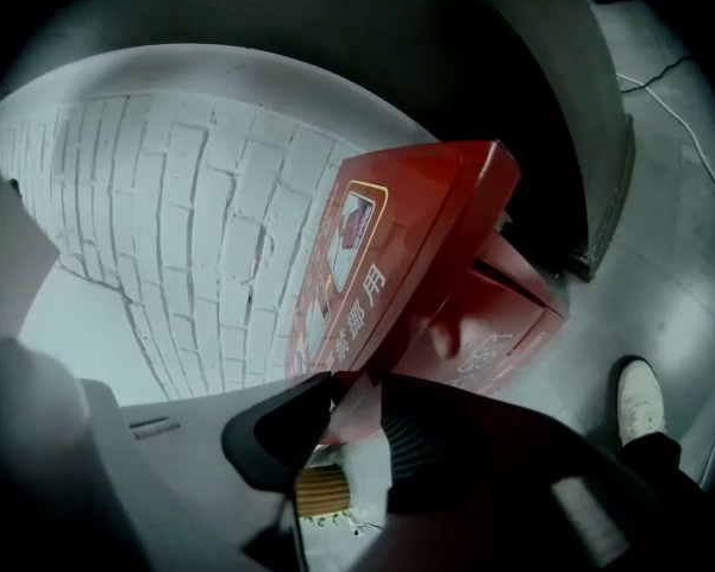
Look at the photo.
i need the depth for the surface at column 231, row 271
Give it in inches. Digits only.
11.4

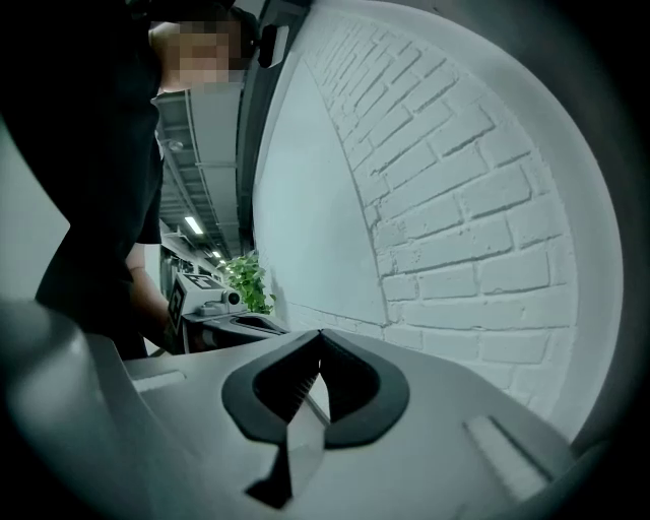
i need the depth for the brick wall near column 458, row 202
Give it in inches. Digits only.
8.3

